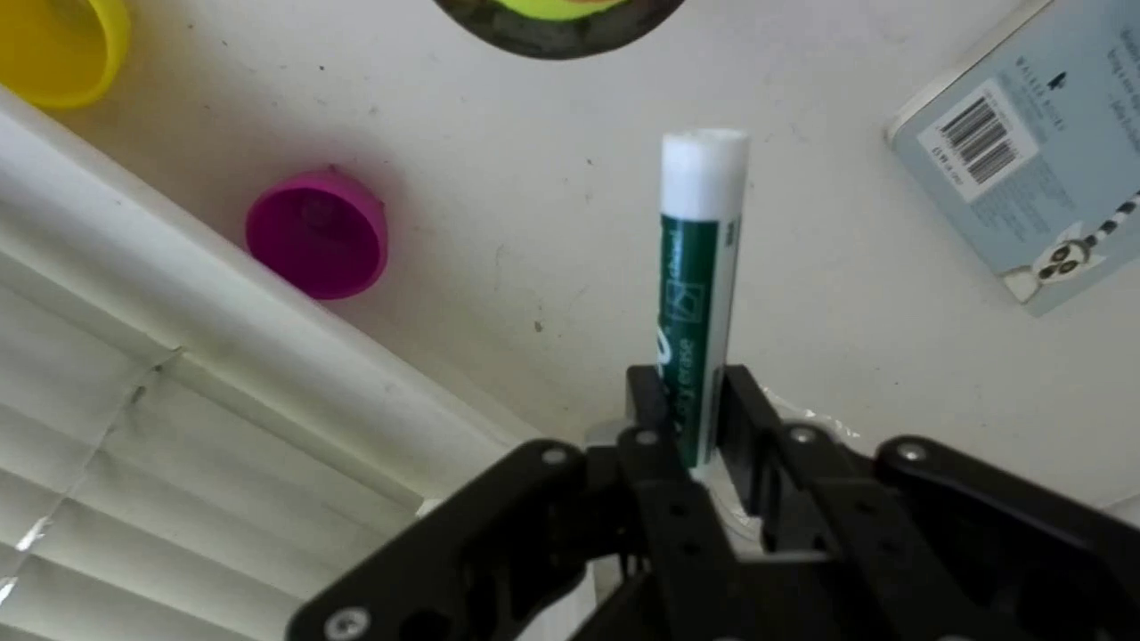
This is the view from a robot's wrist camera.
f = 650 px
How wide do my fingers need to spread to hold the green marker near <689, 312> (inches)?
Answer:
Maybe 0.6 in.
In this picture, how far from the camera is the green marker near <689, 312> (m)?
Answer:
Roughly 0.147 m from the viewpoint.
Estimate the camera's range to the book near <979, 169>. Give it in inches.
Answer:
12.2 in, roughly.
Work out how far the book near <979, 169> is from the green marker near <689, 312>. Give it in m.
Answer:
Roughly 0.244 m.
